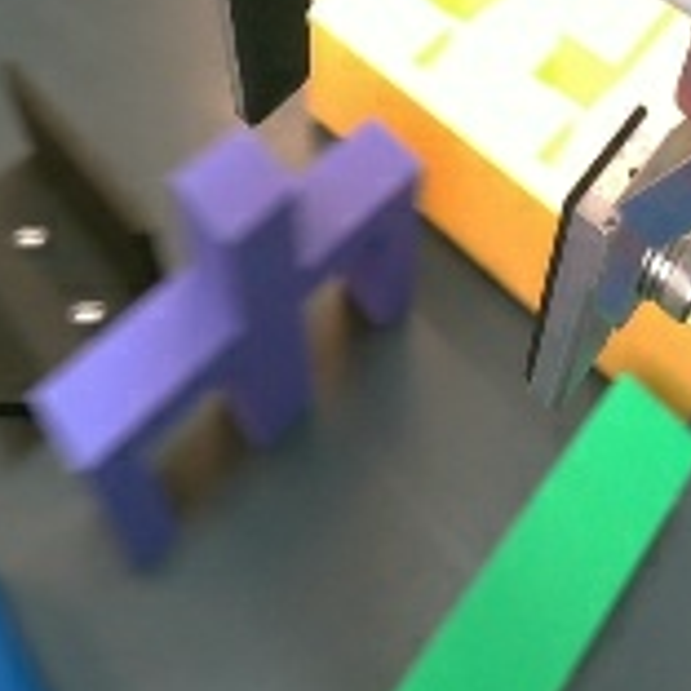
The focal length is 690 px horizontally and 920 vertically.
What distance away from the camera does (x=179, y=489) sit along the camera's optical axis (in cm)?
29.0

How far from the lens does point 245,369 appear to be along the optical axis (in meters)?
0.258

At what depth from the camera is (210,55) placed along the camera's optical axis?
0.417 metres

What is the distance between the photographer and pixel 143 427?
9.11 inches

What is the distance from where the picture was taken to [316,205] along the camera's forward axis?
0.269 metres

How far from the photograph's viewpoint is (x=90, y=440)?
0.736 feet

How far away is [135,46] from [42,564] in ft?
0.817

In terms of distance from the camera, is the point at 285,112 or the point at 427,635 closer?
the point at 427,635

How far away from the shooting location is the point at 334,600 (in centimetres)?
26.8

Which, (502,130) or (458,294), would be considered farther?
(458,294)

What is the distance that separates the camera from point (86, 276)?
1.104 feet

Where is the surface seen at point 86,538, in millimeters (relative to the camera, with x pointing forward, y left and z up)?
(281, 105, -59)

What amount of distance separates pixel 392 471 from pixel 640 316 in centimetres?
11.2

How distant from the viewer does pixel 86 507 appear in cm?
28.7

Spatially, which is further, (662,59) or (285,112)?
(285,112)

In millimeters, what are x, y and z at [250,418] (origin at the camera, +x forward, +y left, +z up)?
(285, 39, -23)

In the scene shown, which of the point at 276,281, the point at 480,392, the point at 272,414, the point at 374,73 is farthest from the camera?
the point at 374,73

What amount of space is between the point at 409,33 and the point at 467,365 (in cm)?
12.6

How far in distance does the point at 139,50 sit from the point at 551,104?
24.8 centimetres

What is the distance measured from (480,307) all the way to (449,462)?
0.066m

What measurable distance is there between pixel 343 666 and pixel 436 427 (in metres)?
0.087

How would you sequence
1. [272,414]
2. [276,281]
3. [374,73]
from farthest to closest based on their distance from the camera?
1. [374,73]
2. [272,414]
3. [276,281]

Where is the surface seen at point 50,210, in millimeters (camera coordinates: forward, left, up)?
(356, 150, 52)
